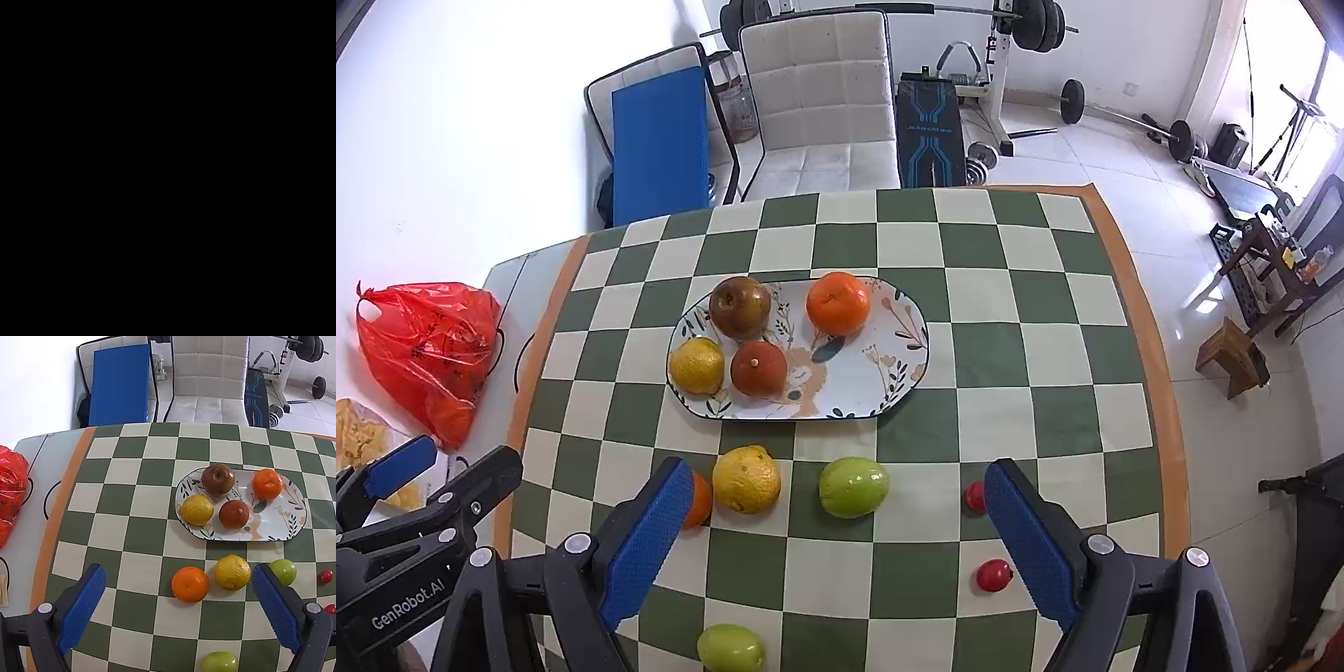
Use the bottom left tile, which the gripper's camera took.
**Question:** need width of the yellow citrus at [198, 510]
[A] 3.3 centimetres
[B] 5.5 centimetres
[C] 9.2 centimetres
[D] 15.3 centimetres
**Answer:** [B]

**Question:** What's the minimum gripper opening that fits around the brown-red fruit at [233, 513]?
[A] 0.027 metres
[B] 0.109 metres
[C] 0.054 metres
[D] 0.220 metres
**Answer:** [C]

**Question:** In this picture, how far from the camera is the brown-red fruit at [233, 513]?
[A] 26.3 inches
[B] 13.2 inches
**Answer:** [B]

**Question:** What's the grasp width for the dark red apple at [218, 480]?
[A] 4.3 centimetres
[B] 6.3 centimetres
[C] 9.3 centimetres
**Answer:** [B]

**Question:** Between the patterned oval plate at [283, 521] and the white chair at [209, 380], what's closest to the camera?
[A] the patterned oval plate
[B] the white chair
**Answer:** [A]

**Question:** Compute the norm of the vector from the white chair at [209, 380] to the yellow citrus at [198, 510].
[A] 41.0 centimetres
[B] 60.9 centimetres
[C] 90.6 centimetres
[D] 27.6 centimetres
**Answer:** [C]

